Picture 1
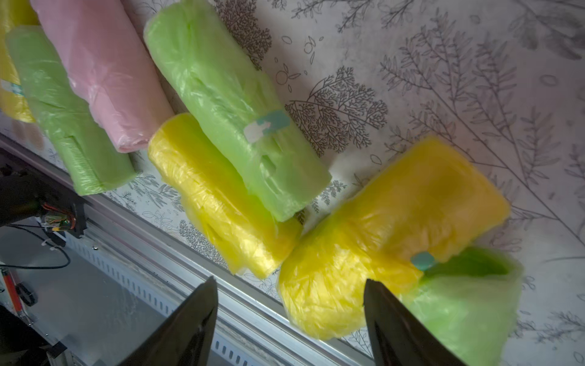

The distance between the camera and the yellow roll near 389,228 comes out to 112 millimetres.
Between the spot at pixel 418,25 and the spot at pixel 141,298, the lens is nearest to the spot at pixel 418,25.
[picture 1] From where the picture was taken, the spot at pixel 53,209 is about 300 millimetres away.
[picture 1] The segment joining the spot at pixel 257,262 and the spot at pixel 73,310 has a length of 545 millimetres.
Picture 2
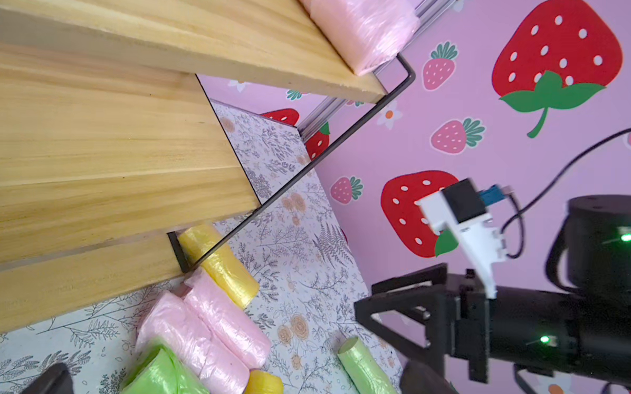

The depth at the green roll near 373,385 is 592 millimetres.
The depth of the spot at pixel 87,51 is 103 millimetres.
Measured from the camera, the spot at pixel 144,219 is 271 millimetres away.
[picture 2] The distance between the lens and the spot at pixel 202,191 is 336 millimetres.
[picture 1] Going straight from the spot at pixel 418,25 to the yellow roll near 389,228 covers 111 millimetres.
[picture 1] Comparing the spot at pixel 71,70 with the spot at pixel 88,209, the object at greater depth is the spot at pixel 88,209.
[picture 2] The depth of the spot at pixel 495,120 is 725 millimetres.
